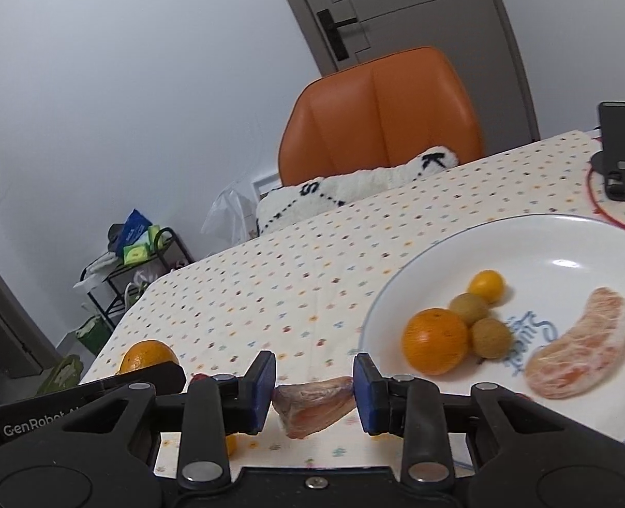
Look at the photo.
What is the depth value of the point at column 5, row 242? 2099mm
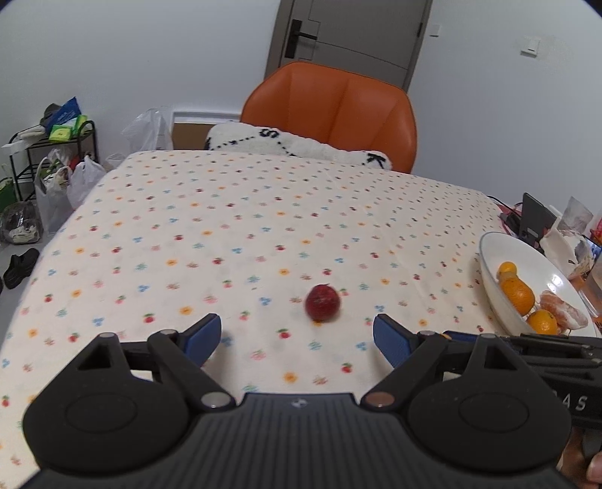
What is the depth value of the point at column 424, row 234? 318mm
